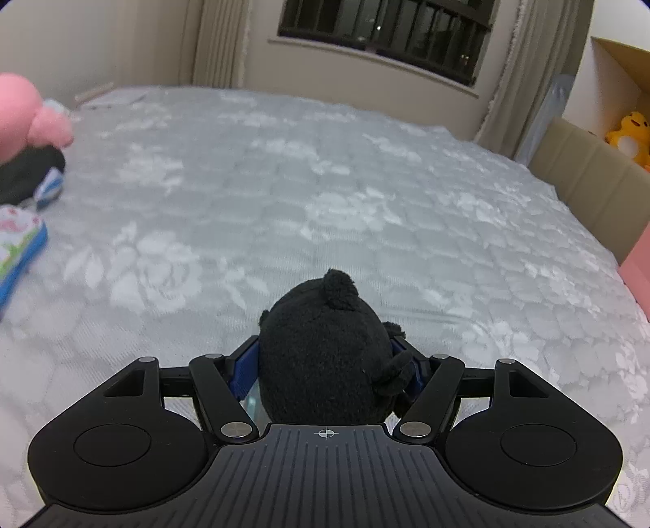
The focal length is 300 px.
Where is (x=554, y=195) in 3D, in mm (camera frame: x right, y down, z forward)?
(887, -281, 903)

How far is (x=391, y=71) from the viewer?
165.2 centimetres

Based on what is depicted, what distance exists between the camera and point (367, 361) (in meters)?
0.104

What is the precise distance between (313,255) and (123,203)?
274 mm

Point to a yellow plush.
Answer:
(629,134)

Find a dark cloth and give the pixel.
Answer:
[29, 174]

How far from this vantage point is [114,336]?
0.208m

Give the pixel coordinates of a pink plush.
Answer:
(24,113)

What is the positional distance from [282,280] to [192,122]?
0.569 m

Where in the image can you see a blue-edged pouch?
[20, 255]

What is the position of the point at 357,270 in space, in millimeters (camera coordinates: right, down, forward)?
(37, 3, 343)

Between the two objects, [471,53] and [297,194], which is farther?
[471,53]

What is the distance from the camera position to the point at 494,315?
332 millimetres

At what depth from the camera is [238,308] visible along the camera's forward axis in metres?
0.264

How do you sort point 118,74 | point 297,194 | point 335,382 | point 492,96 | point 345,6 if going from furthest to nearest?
point 492,96, point 345,6, point 118,74, point 297,194, point 335,382

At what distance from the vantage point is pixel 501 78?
1496 millimetres

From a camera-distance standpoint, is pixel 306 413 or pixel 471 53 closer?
pixel 306 413

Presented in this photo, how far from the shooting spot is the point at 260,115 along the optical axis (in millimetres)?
748

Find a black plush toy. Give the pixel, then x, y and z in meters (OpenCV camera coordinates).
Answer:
[325, 349], at (0.000, 0.030, 0.109)

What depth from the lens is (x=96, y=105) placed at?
2.310ft

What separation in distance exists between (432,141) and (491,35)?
144.9 cm

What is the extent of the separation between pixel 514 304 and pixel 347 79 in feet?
6.061

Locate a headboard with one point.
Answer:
(588, 178)
